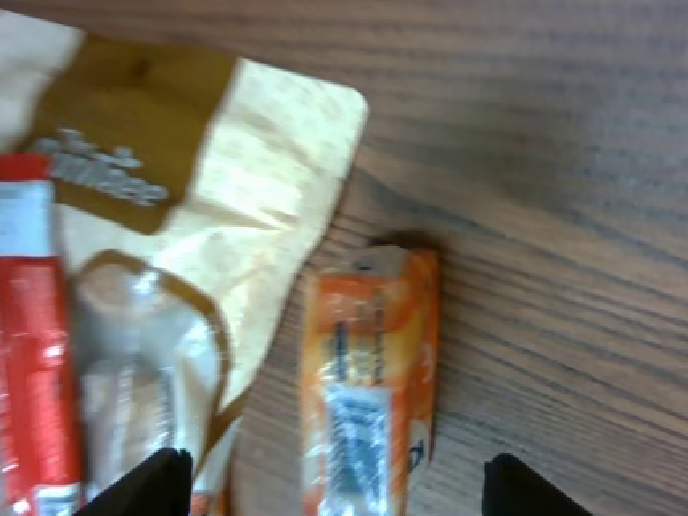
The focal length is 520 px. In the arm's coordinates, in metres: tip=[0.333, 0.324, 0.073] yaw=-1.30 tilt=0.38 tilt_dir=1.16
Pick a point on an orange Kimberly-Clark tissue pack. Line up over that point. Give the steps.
Orange Kimberly-Clark tissue pack: at (372, 296)
Going straight down, the gripper lands at: (378, 413)
Error right in the picture ≈ -0.001 m
Error up in the picture ≈ 0.028 m
Picture right, in the arm's axes = (cos(yaw), sin(yaw)) = (cos(-1.30), sin(-1.30)) = (0.267, -0.964)
Picture up, in the arm's axes = (-sin(yaw), cos(yaw)) = (0.964, 0.267)
Move = error right * picture right + error up * picture up = -0.001 * (0.267, -0.964) + 0.028 * (0.964, 0.267) = (0.027, 0.008) m
New position = tip + move = (0.333, 0.324) + (0.027, 0.008) = (0.360, 0.332) m
Distance to move = sqrt(0.027^2 + 0.008^2) = 0.028 m
Lined up before the move (within 0.02 m)? 0.028 >= 0.02, so no
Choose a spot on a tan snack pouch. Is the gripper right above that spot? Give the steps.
Tan snack pouch: at (196, 139)
Going straight down, the gripper lands at: (378, 413)
Error right in the picture ≈ -0.069 m
Error up in the picture ≈ 0.067 m
Picture right, in the arm's axes = (cos(yaw), sin(yaw)) = (cos(-1.30), sin(-1.30)) = (0.267, -0.964)
Picture up, in the arm's axes = (-sin(yaw), cos(yaw)) = (0.964, 0.267)
Move = error right * picture right + error up * picture up = -0.069 * (0.267, -0.964) + 0.067 * (0.964, 0.267) = (0.046, 0.084) m
New position = tip + move = (0.333, 0.324) + (0.046, 0.084) = (0.379, 0.408) m
Distance to move = sqrt(0.046^2 + 0.084^2) = 0.096 m
Lined up (within 0.02 m)? 0.096 >= 0.02, so no
